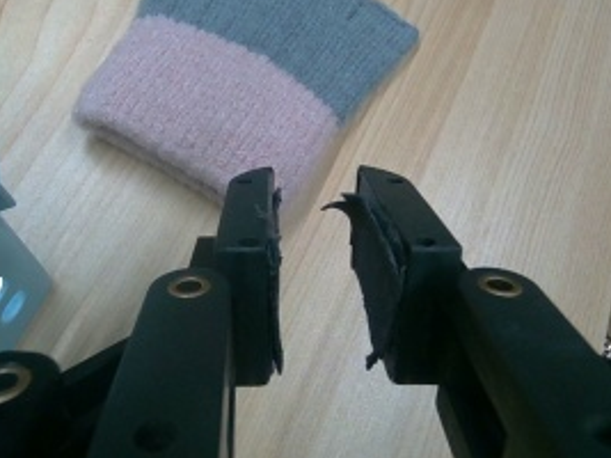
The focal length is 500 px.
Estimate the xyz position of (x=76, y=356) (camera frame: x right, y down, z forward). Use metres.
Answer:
(-0.069, 0.038, 0.147)

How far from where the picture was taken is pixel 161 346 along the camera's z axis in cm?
6.3

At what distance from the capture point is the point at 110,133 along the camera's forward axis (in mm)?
162

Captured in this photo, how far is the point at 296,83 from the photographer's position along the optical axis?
0.586 ft

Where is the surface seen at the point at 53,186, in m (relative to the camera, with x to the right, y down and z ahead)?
(-0.085, -0.014, 0.163)

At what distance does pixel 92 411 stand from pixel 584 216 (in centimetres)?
19.5

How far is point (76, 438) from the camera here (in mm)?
63

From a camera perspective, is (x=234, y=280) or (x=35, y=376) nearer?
(x=35, y=376)

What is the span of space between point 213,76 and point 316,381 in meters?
0.107

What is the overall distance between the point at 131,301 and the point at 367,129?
108 mm

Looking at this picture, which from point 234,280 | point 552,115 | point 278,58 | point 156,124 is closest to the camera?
point 234,280

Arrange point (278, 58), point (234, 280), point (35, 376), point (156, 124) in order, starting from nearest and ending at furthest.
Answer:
point (35, 376)
point (234, 280)
point (156, 124)
point (278, 58)

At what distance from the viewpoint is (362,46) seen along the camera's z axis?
0.198m

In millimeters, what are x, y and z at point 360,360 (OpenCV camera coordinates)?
(18, 43, 164)

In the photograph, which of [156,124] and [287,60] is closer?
[156,124]

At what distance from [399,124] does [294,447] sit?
124 millimetres

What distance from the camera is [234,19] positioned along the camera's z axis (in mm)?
186

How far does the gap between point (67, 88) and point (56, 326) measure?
8.7 cm

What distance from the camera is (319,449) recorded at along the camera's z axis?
0.151m

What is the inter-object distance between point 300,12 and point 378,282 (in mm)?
142

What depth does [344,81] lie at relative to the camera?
18.9cm

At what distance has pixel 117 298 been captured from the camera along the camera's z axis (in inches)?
6.10

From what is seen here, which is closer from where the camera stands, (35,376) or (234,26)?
(35,376)
